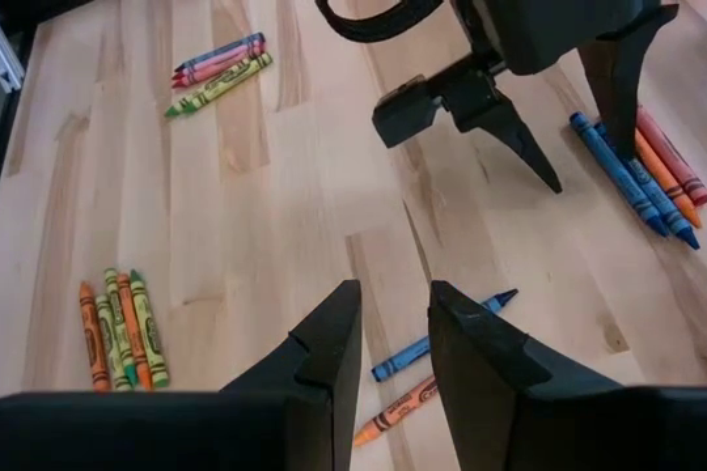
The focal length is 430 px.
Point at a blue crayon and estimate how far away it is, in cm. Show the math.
Pixel: (598, 149)
Endpoints: (572, 114), (665, 236)
Apparent span = √((665 - 572)² + (236 - 114)²) = 153 px
True span ≈ 9.1 cm
Distance = focal length · true span / apparent span = 430 · 9.1 / 153 = 25.6 cm
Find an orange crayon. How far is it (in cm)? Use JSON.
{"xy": [87, 296], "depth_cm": 30.8}
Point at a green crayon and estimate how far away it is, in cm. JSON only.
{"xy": [110, 275], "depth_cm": 31.1}
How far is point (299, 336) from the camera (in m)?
0.074
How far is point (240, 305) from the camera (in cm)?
27.9
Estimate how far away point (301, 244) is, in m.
0.287
